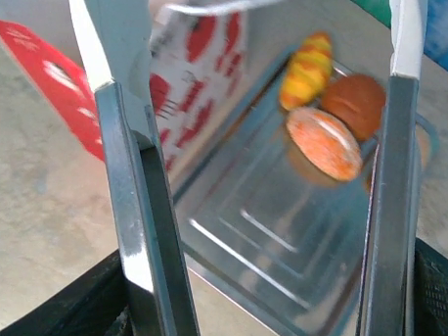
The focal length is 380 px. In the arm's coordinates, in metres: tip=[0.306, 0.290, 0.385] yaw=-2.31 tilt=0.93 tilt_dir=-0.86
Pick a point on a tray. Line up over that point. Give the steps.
Tray: at (247, 237)
Where the gripper would land: (224, 296)
Gap right in the picture ≈ 0.025 m
Gap up in the picture ≈ 0.066 m
Picture right, in the arm's axes = (cos(yaw), sin(yaw)) = (cos(-2.31), sin(-2.31)) = (-0.674, -0.739)
Picture up, in the arm's axes = (-sin(yaw), cos(yaw)) = (0.739, -0.674)
Move = gap right * picture right + gap up * picture up = 0.025 * (-0.674, -0.739) + 0.066 * (0.739, -0.674) = (0.032, -0.063) m
New position = tip + move = (0.306, 0.290) + (0.032, -0.063) = (0.338, 0.227) m
Length of the move = sqrt(0.032^2 + (-0.063)^2) = 0.071 m
Lined up already (within 0.02 m)? 0.071 >= 0.02, so no
